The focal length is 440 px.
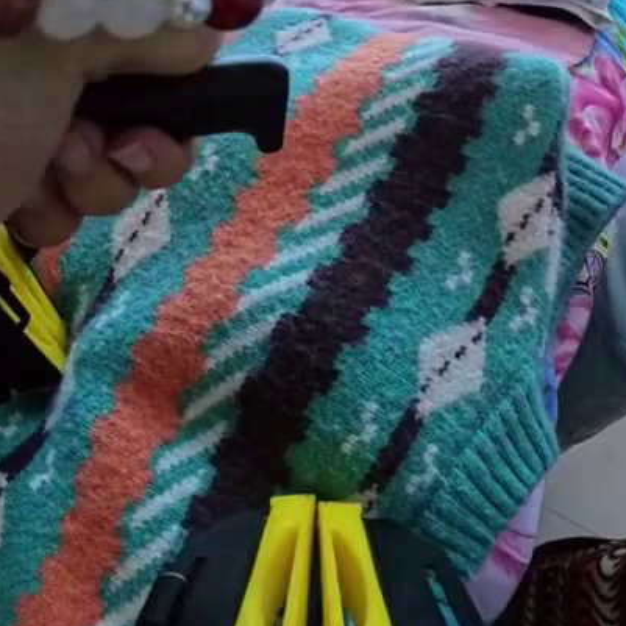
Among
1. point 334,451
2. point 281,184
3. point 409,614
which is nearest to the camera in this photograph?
point 409,614

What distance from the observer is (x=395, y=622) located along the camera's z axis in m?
0.067

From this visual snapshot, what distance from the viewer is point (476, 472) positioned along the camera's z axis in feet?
0.529

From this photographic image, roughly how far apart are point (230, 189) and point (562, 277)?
0.169 meters

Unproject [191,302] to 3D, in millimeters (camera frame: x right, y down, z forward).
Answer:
(-50, -6, 187)

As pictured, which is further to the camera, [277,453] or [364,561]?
[277,453]

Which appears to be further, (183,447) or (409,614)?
(183,447)

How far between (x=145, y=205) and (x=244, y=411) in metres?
0.116

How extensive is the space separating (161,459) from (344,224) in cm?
12.9

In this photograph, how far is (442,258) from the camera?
0.662ft

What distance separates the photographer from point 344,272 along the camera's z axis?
19.2 cm

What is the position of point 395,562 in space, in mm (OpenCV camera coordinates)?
(19, 54, 85)

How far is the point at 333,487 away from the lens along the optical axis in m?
0.160

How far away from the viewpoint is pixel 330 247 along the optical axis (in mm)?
199

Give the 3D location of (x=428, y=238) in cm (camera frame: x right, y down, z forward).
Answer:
(5.2, -3.6, 20.5)

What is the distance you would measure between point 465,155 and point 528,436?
0.138 metres

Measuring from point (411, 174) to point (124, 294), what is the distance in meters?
0.142

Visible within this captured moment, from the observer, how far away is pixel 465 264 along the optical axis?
0.663 feet

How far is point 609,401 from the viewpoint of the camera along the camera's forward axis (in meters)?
0.354

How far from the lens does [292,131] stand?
223 millimetres

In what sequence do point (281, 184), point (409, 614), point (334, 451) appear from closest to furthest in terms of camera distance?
point (409, 614)
point (334, 451)
point (281, 184)

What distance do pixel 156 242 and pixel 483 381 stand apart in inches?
6.27

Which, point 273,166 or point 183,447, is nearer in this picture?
point 183,447
